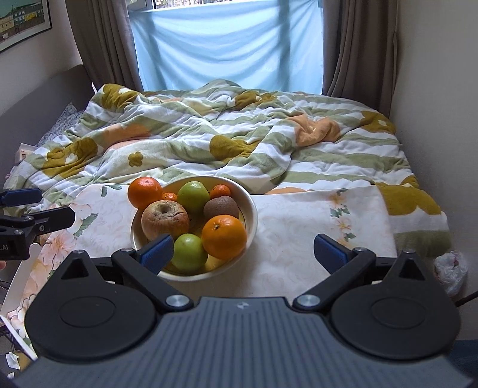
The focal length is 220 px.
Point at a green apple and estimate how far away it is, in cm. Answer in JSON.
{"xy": [190, 256], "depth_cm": 25.9}
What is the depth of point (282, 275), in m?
0.276
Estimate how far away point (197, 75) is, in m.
1.384
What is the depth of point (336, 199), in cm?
36.4
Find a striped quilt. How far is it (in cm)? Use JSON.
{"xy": [276, 142], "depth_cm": 72.4}
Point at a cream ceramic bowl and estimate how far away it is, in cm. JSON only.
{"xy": [214, 266], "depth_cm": 27.4}
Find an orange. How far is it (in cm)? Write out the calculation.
Pixel: (224, 235)
Edges: (201, 237), (246, 237)
Span in pixels = 246 - 201 = 45 px
Actual span ~ 5.5 cm
Depth = focal length * actual span / span in pixels = 220 * 5.5 / 45 = 26.9 cm
